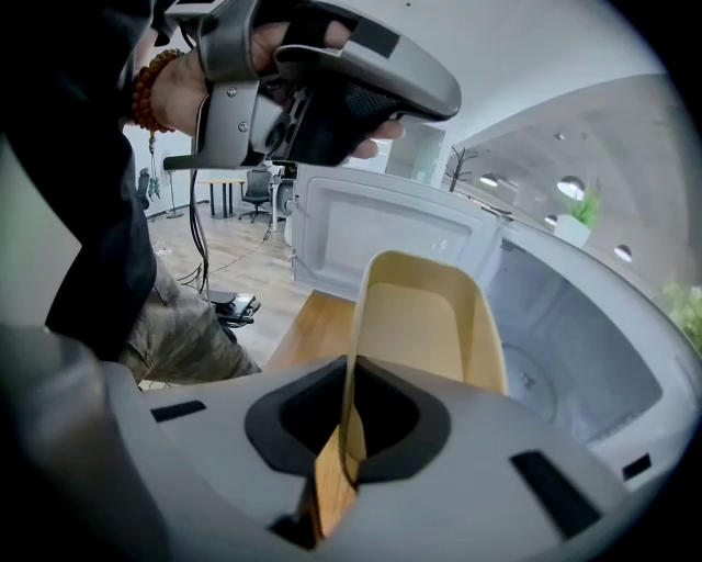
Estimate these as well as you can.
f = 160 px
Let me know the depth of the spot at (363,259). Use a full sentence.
Seen from the camera, the spot at (363,259) lies at a depth of 12.2 inches.

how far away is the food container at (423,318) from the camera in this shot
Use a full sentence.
The picture puts the food container at (423,318) at a depth of 6.2 inches.

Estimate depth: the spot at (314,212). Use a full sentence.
The picture puts the spot at (314,212) at a depth of 10.8 inches.

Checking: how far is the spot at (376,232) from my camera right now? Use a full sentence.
The distance from the camera to the spot at (376,232) is 10.9 inches.

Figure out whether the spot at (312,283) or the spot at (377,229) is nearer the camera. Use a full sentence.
Of the spot at (377,229) and the spot at (312,283), the shallower in depth is the spot at (377,229).

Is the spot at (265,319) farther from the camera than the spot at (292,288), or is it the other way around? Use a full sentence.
Looking at the spot at (265,319) and the spot at (292,288), the one further back is the spot at (292,288).

